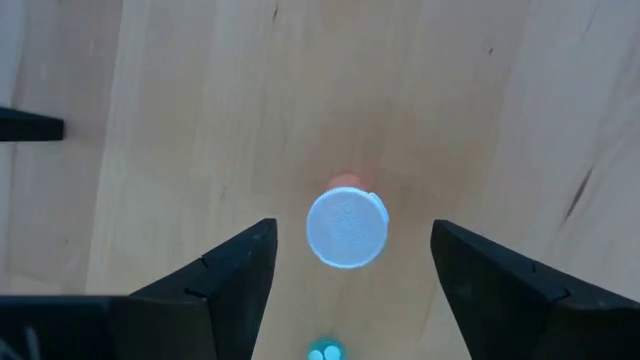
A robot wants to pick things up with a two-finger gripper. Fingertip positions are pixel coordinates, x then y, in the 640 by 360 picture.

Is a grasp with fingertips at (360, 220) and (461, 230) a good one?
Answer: No

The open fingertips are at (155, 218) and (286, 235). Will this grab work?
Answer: No

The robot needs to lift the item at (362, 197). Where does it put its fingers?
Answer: [[287, 208], [405, 204]]

